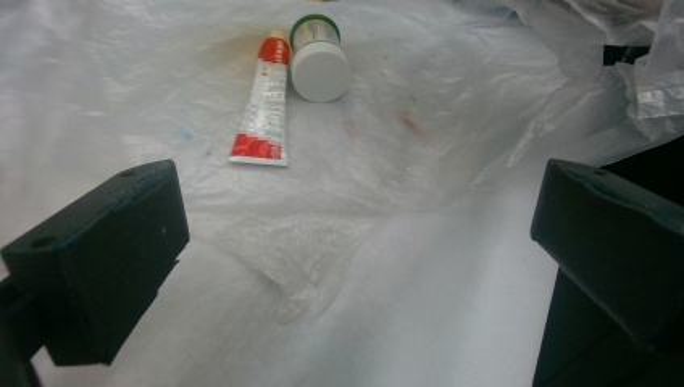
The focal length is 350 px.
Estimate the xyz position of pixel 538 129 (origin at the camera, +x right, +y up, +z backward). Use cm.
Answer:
(11.3, 3.7, -20.1)

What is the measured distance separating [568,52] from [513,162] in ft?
0.216

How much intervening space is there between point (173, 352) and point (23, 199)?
11.2 cm

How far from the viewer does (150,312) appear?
150mm

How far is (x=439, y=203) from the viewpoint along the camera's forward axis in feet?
0.692

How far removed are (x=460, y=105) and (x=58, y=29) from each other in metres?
0.306

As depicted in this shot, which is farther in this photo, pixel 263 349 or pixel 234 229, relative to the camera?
pixel 234 229

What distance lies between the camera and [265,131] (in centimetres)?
21.7

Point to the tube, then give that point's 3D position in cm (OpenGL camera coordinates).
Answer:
(263,104), at (-5.1, 5.9, -22.8)

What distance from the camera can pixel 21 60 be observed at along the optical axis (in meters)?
0.231

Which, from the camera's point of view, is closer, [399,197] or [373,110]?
[399,197]

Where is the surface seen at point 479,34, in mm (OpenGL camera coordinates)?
(135, 156, -341)

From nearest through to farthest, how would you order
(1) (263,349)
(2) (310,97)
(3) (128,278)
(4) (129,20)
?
(3) (128,278) → (1) (263,349) → (2) (310,97) → (4) (129,20)

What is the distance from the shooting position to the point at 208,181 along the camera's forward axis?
0.196m

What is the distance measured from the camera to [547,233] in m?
0.080

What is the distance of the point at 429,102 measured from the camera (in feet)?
0.895

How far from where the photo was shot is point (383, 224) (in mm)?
195

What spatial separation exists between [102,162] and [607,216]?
0.734 feet
